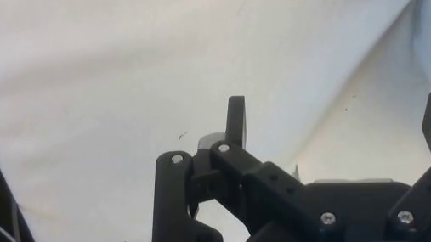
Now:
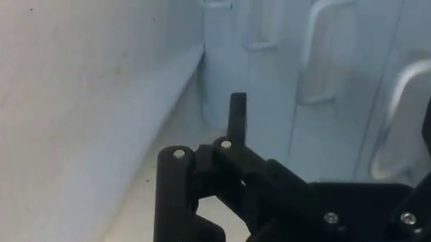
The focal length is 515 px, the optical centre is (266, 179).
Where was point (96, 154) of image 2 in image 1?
[305, 73]
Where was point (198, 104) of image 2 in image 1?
[409, 38]
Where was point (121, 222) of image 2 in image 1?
[315, 145]
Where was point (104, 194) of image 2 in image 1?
[304, 114]
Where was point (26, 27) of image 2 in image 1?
out of view
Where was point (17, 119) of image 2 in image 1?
[247, 30]
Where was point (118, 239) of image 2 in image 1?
[310, 161]
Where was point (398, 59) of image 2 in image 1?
out of view
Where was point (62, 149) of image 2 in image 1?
[277, 65]
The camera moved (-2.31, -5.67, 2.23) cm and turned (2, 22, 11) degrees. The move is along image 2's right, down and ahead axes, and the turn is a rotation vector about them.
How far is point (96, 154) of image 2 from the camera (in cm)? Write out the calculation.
In image 1: (305, 73)
Lens distortion: small
With the camera's turn undone = (305, 73) rotated by (-2, -22, -11) degrees = (83, 101)
Parallax in y = 101 - 154 = -53 px
Pixels from centre = 101 - 179 = -78 px
Depth = (focal length * move down - pixels from centre * move ahead) / parallax = (515 * (-5.67) - (-78) * 2.23) / (-53) = (-2920.05 - (-173.94)) / (-53) = -2746.11 / (-53) = 51.8 cm
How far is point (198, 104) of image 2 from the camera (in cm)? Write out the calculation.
In image 1: (409, 38)
Lens distortion: small
With the camera's turn undone = (409, 38) rotated by (-2, -22, -11) degrees = (181, 55)
Parallax in y = 55 - 104 = -49 px
Pixels from centre = 55 - 179 = -124 px
Depth = (focal length * move down - pixels from centre * move ahead) / parallax = (515 * (-5.67) - (-124) * 2.23) / (-49) = (-2920.05 - (-276.52)) / (-49) = -2643.53 / (-49) = 53.9 cm
